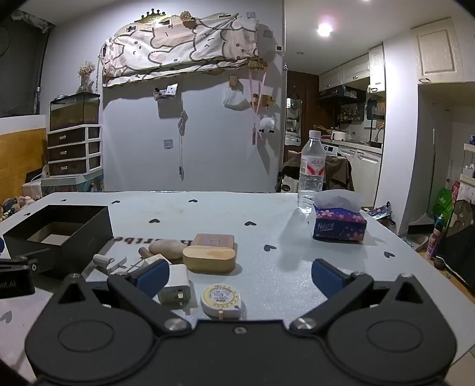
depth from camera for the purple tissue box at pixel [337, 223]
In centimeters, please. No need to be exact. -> 43 centimeters
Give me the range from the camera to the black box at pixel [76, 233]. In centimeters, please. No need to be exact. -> 28 centimeters
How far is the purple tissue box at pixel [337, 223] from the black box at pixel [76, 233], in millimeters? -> 486 millimeters
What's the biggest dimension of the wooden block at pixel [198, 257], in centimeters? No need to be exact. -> 8 centimeters
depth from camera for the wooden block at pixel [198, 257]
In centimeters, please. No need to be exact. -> 33 centimeters
